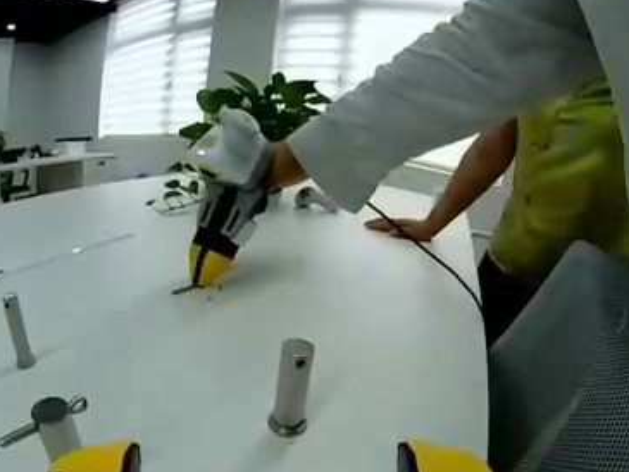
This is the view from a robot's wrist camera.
Distance to the spot at pixel column 335, row 40 exceeds distance to the spot at pixel column 85, row 204 by how much, in meters? Leave out the unit.
Answer:
1.627
Which of these two is further from the camera: the spot at pixel column 373, row 333, the spot at pixel column 74, row 176?
Answer:
spot at pixel column 74, row 176
If you measured from the camera, would the spot at pixel column 278, row 223 or the spot at pixel column 450, row 14 be closer?
Answer:
spot at pixel column 278, row 223
